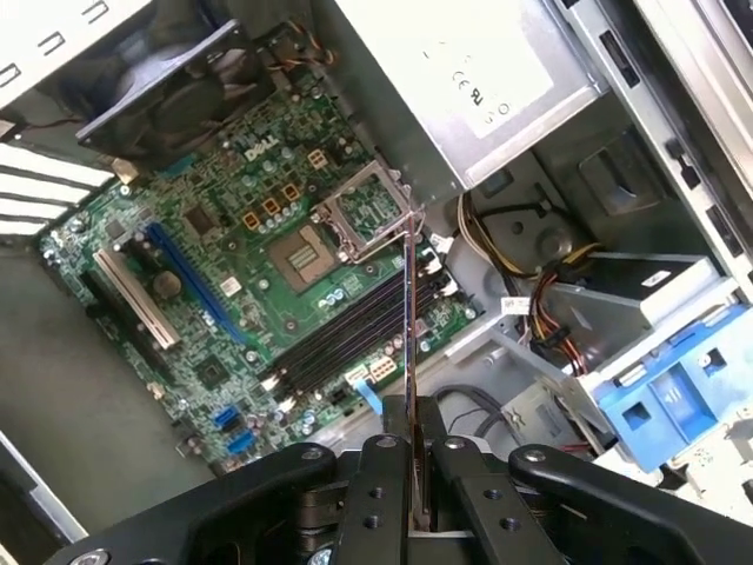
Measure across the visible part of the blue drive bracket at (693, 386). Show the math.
True size ≈ 4.3 cm
Edge pixels: (664, 345), (718, 422)
Size in the image = √((718 − 664)² + (422 − 345)²) = 94 px
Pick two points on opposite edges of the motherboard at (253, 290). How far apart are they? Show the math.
True size ≈ 24.7 cm
Edge pixels: (138, 372), (402, 185)
Size in the image = √((402 − 138)² + (372 − 185)²) = 324 px
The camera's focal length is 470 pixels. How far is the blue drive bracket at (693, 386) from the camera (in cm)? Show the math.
Depth = focal length × true size / size in the image = 470 × 4.3 / 94 = 21.5 cm
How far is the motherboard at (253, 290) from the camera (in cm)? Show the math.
Depth = focal length × true size / size in the image = 470 × 24.7 / 324 = 35.8 cm
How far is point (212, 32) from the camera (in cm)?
20.7
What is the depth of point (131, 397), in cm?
34.1
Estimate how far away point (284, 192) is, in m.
0.34
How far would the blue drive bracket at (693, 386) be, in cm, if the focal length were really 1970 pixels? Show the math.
Depth = focal length × true size / size in the image = 1970 × 4.3 / 94 = 90.1 cm
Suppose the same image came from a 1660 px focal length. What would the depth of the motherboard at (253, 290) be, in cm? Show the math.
Depth = focal length × true size / size in the image = 1660 × 24.7 / 324 = 126.5 cm
